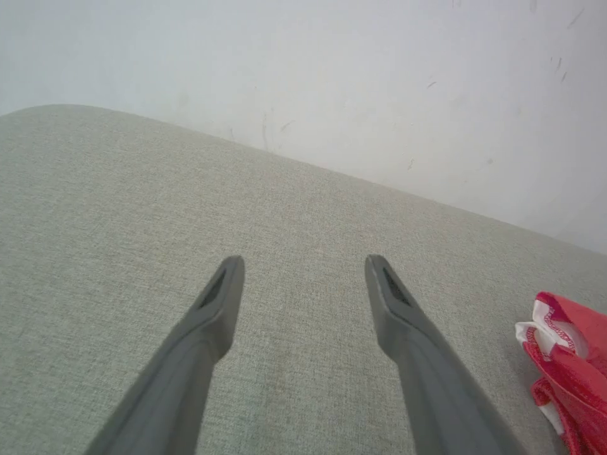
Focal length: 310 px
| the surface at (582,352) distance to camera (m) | 0.188 |
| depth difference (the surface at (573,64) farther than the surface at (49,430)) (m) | 0.272 |
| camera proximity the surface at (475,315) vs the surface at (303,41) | surface at (475,315) |
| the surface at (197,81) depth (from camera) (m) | 0.514 |
